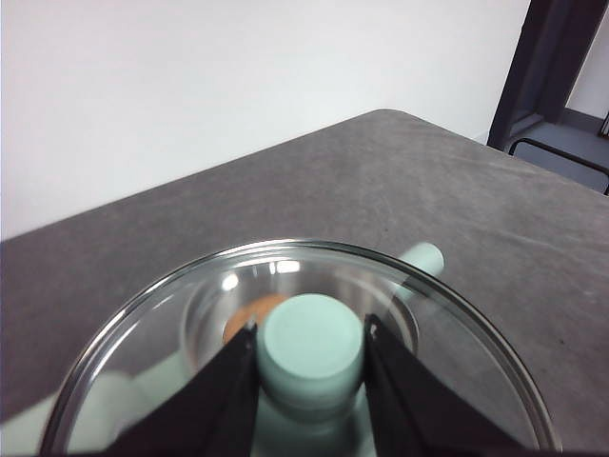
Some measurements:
**Which sits further from the lens, point (303, 180) or point (51, 25)?**
point (303, 180)

**How far from the camera would you say point (420, 197) is? Give it in millimeters.**
674

**If I'm looking through this camera, how far away is point (461, 69)? Give it in millimeters.**
1112

**How far is point (461, 69) from point (51, 25)? Give it in millimeters.**
946

**Which sits further from the lens, point (543, 216) or point (431, 149)?**
point (431, 149)

**What is the distance between the camera and point (374, 188)? Give it in millimeters.**
685

**In the actual world, point (543, 216) is how far from point (374, 188)? Give it in millimeters.**
257

